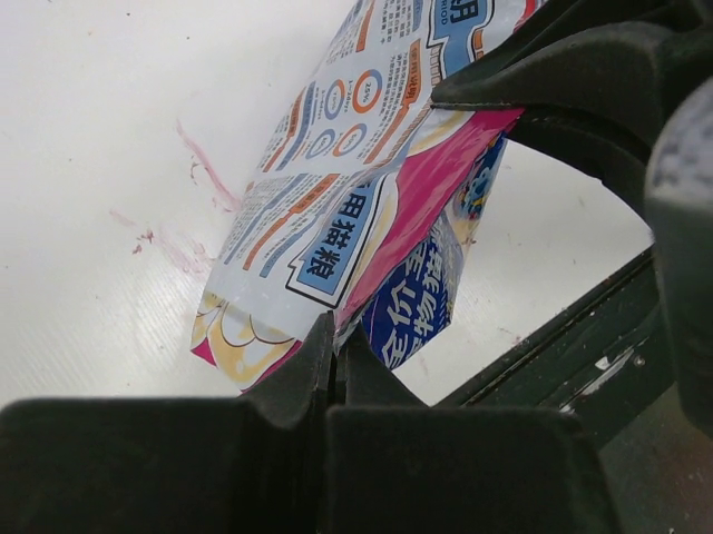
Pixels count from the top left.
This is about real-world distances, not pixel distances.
The spot at (574, 122) lies at a distance from the spot at (74, 334) of about 17 inches.
The camera is separated from the spot at (681, 492) by 19 inches.
The estimated depth of the spot at (177, 274) from the camera is 16 inches.
A straight line from the spot at (37, 25) to the spot at (62, 209) would be 7 inches long.
The estimated depth of the spot at (62, 209) from the camera is 15 inches.
From the viewpoint of this photo, the spot at (74, 334) is 15 inches away.
The spot at (574, 122) lies at roughly 4 inches from the camera.
